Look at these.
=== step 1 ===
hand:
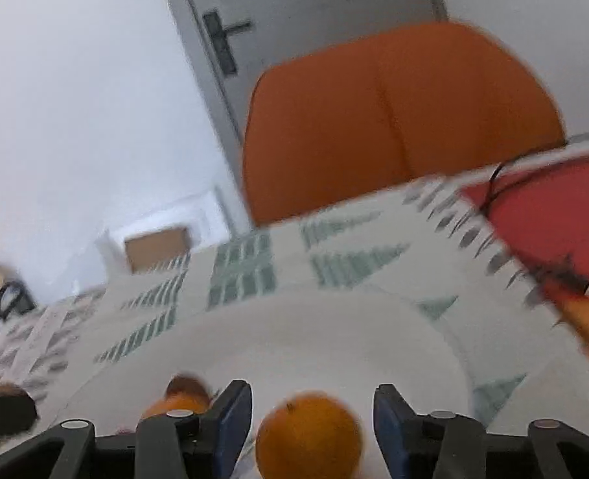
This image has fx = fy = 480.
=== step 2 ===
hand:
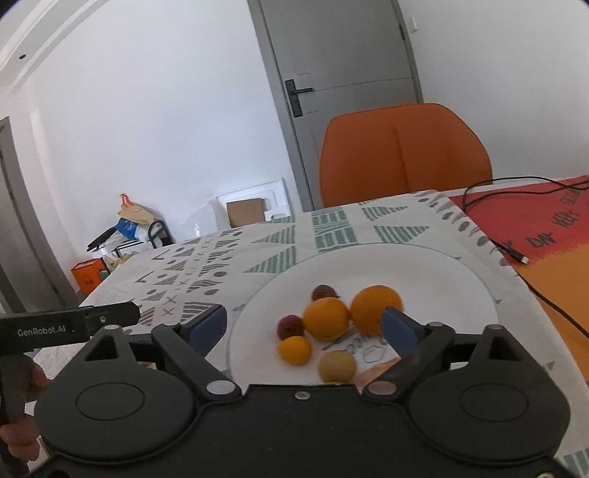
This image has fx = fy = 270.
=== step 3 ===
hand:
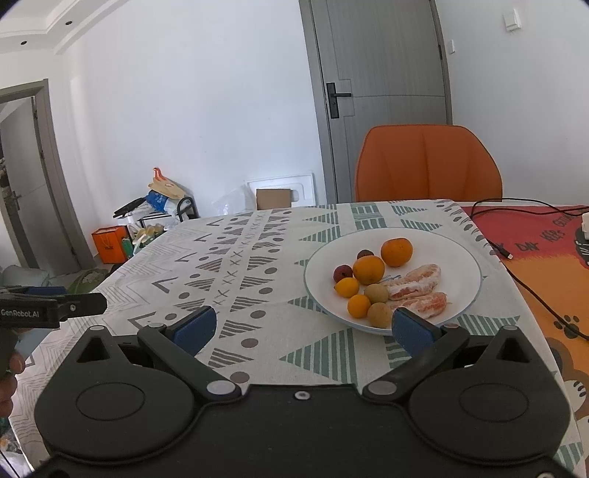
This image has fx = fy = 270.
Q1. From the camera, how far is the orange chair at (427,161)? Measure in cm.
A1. around 79 cm

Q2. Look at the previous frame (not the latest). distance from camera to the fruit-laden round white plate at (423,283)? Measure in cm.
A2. around 23 cm

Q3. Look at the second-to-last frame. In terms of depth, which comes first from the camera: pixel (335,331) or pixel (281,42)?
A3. pixel (335,331)

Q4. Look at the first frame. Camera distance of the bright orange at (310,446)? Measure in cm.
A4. around 13 cm

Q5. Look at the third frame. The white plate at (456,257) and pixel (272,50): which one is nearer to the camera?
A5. the white plate at (456,257)

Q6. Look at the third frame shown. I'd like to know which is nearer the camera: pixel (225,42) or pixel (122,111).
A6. pixel (225,42)

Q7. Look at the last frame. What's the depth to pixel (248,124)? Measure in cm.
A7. around 171 cm

